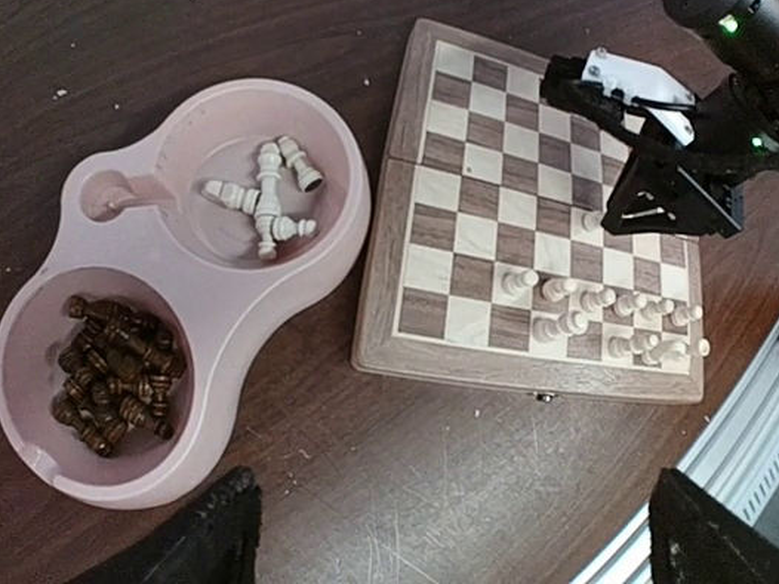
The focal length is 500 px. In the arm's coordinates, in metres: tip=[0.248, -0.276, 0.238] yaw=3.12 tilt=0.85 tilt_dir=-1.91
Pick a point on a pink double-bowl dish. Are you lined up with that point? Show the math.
Pink double-bowl dish: at (144, 242)
Where the gripper would land if it went straight down: (339, 449)
Error right in the image ~ -0.126 m
Error up in the image ~ 0.104 m
Image right, in the arm's axes = (cos(yaw), sin(yaw)) = (cos(3.12), sin(3.12)) = (-1.000, 0.022)
Image up, in the arm's axes = (-sin(yaw), cos(yaw)) = (-0.022, -1.000)
Move = error right * image right + error up * image up = -0.126 * (-1.000, 0.022) + 0.104 * (-0.022, -1.000) = (0.124, -0.107) m
Target = tip + move = (0.248, -0.276) + (0.124, -0.107) = (0.372, -0.383) m
Length of the move = sqrt(0.124**2 + (-0.107)**2) = 0.164 m
Lined up (within 0.02 m)? 0.164 >= 0.02, so no
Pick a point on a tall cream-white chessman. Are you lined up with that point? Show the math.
Tall cream-white chessman: at (295, 157)
Where the gripper would land if it went straight down: (339, 449)
Error right in the image ~ -0.046 m
Error up in the image ~ 0.186 m
Image right, in the arm's axes = (cos(yaw), sin(yaw)) = (cos(3.12), sin(3.12)) = (-1.000, 0.022)
Image up, in the arm's axes = (-sin(yaw), cos(yaw)) = (-0.022, -1.000)
Move = error right * image right + error up * image up = -0.046 * (-1.000, 0.022) + 0.186 * (-0.022, -1.000) = (0.042, -0.187) m
Target = tip + move = (0.248, -0.276) + (0.042, -0.187) = (0.290, -0.463) m
Length of the move = sqrt(0.042**2 + (-0.187)**2) = 0.192 m
Lined up (within 0.02 m)? 0.192 >= 0.02, so no
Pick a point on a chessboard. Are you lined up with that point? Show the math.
Chessboard: at (492, 180)
Where the gripper would land if it went straight down: (339, 449)
Error right in the image ~ 0.096 m
Error up in the image ~ 0.191 m
Image right, in the arm's axes = (cos(yaw), sin(yaw)) = (cos(3.12), sin(3.12)) = (-1.000, 0.022)
Image up, in the arm's axes = (-sin(yaw), cos(yaw)) = (-0.022, -1.000)
Move = error right * image right + error up * image up = 0.096 * (-1.000, 0.022) + 0.191 * (-0.022, -1.000) = (-0.100, -0.189) m
Target = tip + move = (0.248, -0.276) + (-0.100, -0.189) = (0.148, -0.465) m
Length of the move = sqrt((-0.100)**2 + (-0.189)**2) = 0.214 m
Lined up (within 0.02 m)? 0.214 >= 0.02, so no
